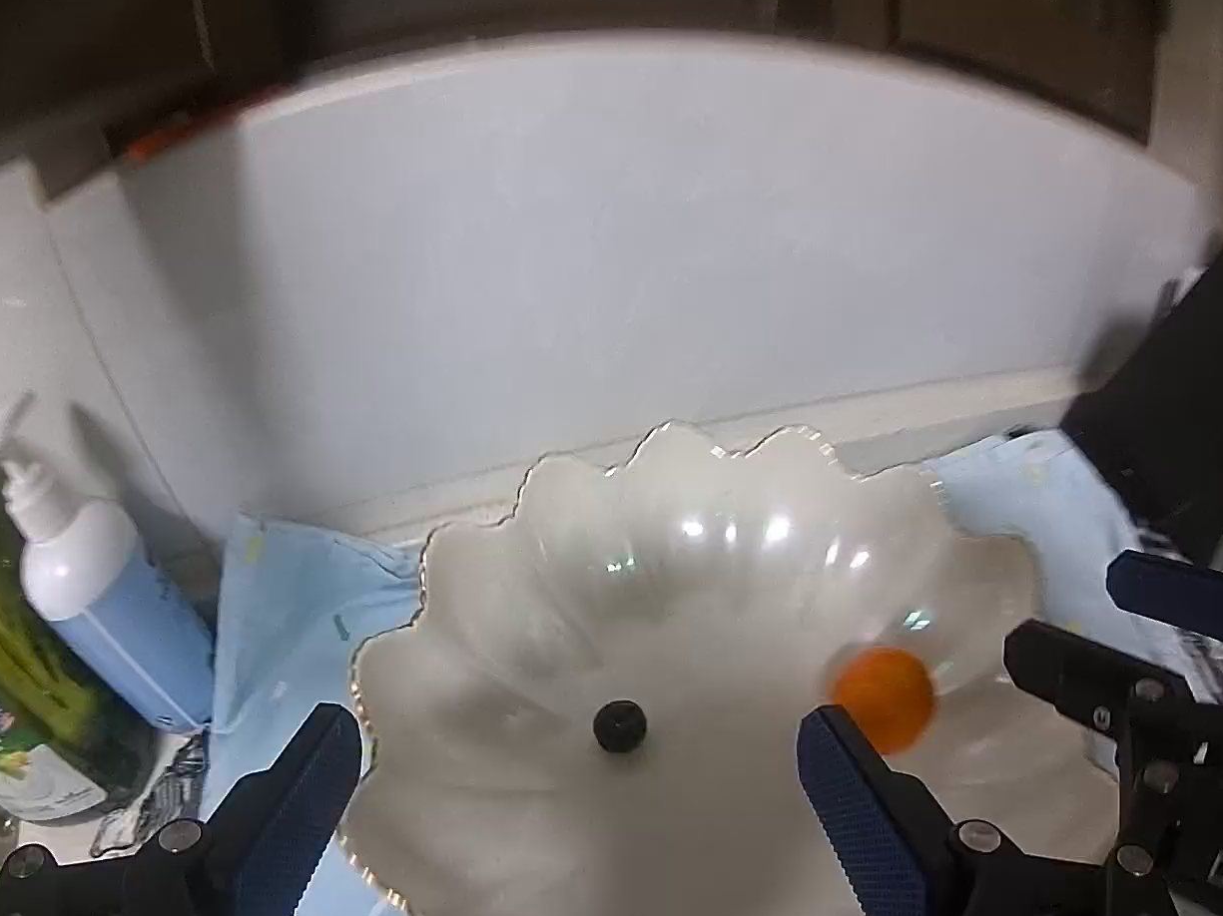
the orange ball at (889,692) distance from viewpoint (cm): 21
